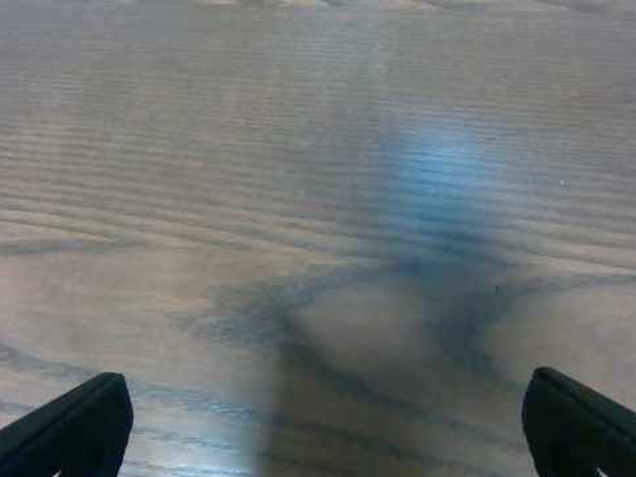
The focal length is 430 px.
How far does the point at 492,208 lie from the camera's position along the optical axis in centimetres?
22.1

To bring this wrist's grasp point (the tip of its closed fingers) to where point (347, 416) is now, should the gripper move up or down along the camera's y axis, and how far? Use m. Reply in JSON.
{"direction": "down", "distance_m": 0.043}

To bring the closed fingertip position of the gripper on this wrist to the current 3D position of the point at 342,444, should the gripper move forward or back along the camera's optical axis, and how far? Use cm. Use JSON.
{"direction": "forward", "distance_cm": 8.5}

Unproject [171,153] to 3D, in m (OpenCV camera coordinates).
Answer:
(-0.083, -0.048, 0.242)

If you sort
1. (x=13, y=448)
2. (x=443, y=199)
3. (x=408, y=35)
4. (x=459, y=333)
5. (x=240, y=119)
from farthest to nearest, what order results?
(x=408, y=35) → (x=240, y=119) → (x=443, y=199) → (x=459, y=333) → (x=13, y=448)

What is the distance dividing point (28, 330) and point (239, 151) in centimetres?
13.8

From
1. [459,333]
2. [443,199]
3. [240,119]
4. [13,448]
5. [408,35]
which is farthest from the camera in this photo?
[408,35]

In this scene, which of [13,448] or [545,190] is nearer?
[13,448]

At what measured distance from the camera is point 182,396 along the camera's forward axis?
0.624 feet

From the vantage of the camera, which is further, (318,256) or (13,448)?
(318,256)

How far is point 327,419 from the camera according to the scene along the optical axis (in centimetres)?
18.4

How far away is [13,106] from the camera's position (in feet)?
0.858

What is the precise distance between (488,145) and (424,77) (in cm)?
5.8

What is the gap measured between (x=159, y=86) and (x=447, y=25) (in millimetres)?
185

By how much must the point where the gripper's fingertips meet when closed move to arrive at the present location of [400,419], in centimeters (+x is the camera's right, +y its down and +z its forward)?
(3.6, 4.3, 8.7)

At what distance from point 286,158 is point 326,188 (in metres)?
0.029

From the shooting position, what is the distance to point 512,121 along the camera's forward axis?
0.793 ft

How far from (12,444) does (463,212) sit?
0.662 ft

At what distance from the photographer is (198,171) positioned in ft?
0.777

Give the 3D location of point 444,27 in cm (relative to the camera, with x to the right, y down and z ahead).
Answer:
(8.1, -13.5, 27.3)

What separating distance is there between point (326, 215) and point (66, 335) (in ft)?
0.454

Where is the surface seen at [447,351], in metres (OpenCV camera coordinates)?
(0.058, 0.051, 0.193)

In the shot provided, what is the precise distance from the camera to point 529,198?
22.2 cm

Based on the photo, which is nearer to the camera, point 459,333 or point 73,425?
point 73,425

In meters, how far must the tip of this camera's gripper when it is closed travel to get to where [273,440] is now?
0.102

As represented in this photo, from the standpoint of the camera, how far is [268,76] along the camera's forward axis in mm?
262

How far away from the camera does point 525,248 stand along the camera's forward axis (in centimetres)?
21.1
